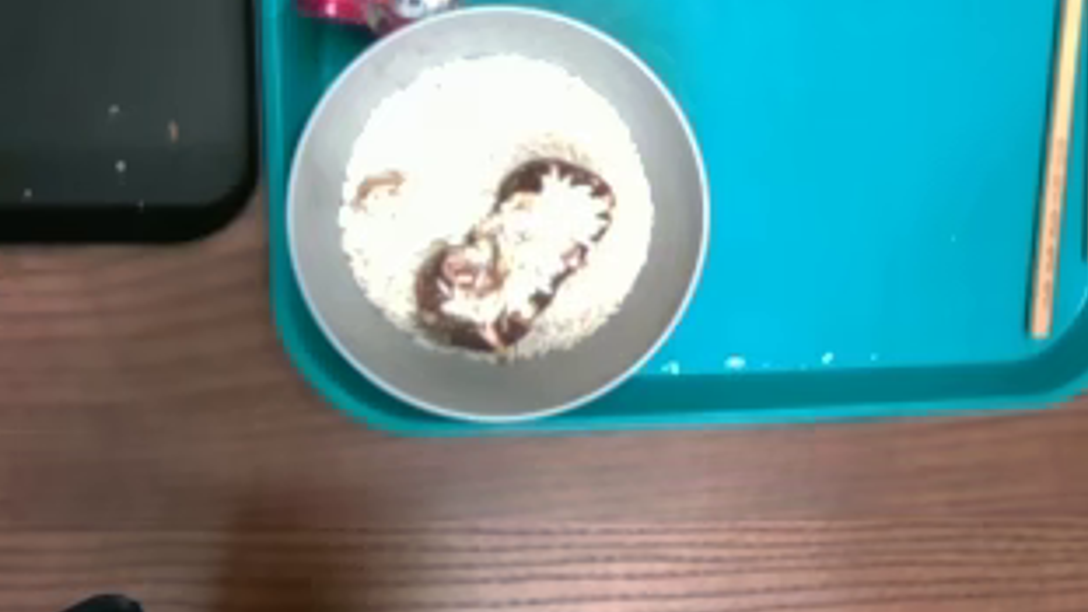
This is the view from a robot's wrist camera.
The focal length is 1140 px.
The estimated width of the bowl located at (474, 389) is one hundred twenty-two millimetres.
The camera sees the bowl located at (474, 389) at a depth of three hundred forty-two millimetres.
